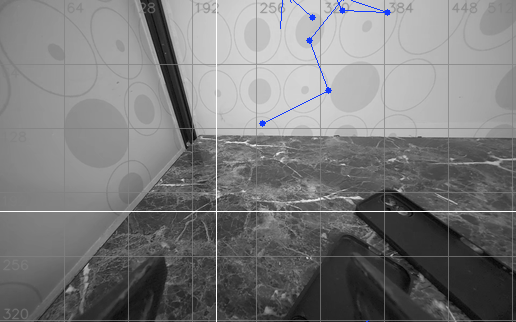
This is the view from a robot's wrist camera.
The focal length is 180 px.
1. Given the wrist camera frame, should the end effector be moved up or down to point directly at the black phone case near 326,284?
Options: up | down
down
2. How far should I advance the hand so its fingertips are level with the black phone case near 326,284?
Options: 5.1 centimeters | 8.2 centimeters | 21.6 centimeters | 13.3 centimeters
5.1 centimeters
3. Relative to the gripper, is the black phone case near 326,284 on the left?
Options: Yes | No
No
